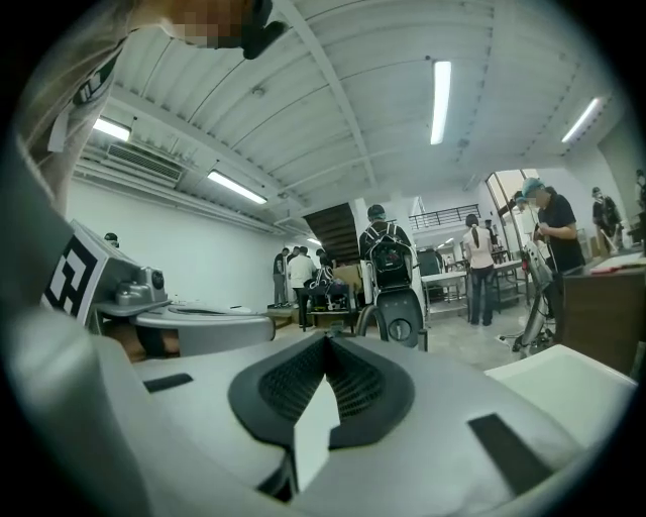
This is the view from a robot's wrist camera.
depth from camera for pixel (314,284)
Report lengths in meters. Its depth is about 2.66 meters.
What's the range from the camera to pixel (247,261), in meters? Around 3.59 meters.
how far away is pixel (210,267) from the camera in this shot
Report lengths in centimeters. Approximately 272 centimeters.
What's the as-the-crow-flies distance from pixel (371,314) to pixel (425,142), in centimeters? That's roughly 280 centimeters.
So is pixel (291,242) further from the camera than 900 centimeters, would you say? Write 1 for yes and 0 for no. 0
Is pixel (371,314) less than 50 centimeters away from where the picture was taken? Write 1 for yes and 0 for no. 1
